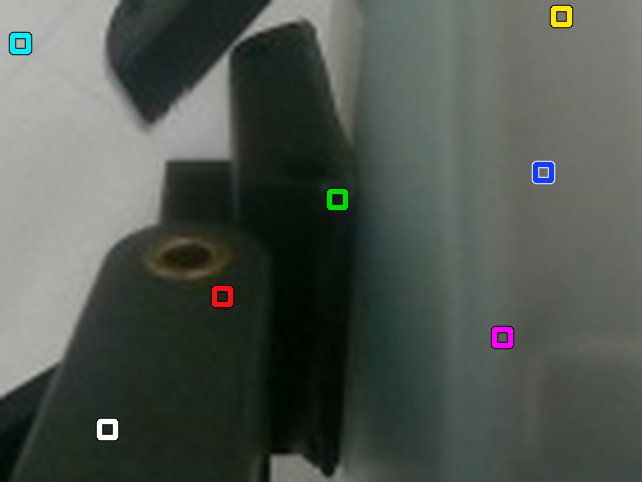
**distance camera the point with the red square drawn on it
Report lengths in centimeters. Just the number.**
8

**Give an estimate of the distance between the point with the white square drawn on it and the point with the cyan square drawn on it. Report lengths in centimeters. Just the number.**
27

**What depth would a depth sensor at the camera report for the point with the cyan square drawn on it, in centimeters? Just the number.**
31

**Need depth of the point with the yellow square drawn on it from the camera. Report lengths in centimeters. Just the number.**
6

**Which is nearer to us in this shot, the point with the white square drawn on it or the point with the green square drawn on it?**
point with the white square drawn on it

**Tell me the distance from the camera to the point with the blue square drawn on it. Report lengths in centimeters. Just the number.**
6

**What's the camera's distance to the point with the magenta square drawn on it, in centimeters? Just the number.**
6

